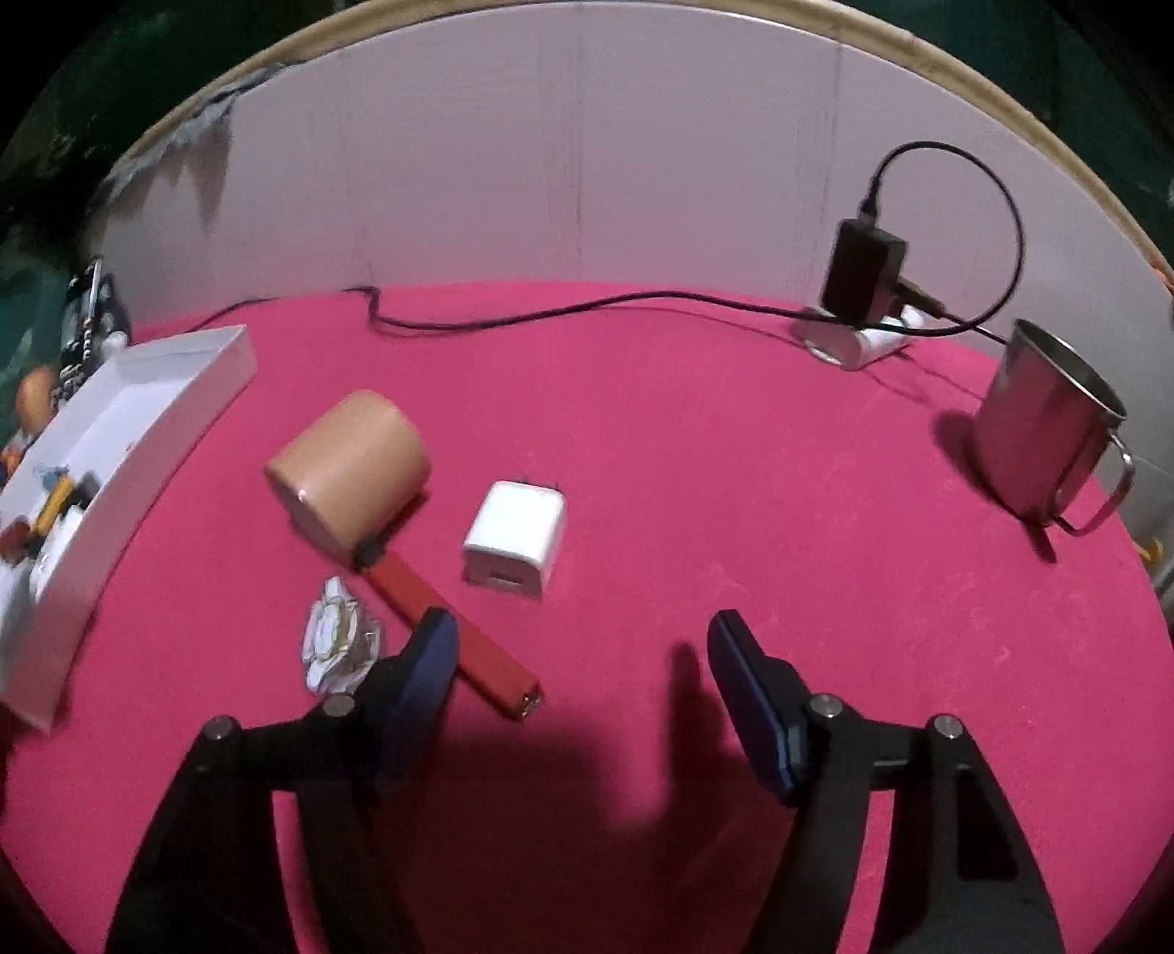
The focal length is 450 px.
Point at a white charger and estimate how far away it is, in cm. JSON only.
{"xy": [511, 544], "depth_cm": 13.7}
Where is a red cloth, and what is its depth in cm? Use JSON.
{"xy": [723, 468], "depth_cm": 19.4}
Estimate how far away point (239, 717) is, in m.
0.112
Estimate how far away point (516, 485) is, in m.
0.153
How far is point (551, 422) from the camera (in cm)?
21.7
